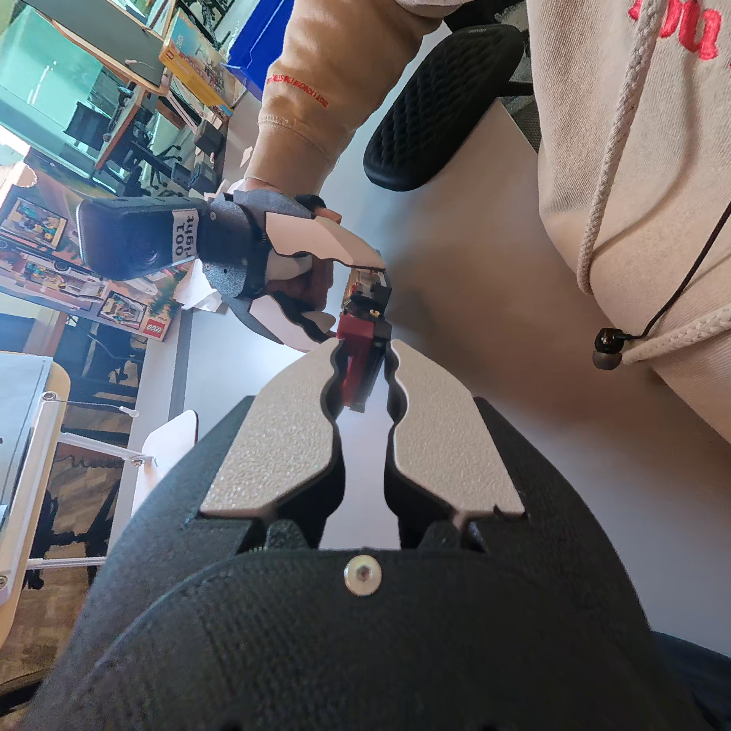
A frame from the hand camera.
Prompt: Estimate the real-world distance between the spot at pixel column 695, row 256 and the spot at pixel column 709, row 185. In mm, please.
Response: Around 24 mm, point to point.

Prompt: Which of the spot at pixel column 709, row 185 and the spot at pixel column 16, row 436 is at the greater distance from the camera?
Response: The spot at pixel column 16, row 436, it's more distant.

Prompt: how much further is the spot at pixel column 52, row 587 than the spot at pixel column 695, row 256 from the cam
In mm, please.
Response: 2348 mm behind.

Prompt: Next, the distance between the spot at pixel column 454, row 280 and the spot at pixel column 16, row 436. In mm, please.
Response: Best guess: 478 mm.

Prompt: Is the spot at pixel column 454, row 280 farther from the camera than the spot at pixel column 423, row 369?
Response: Yes

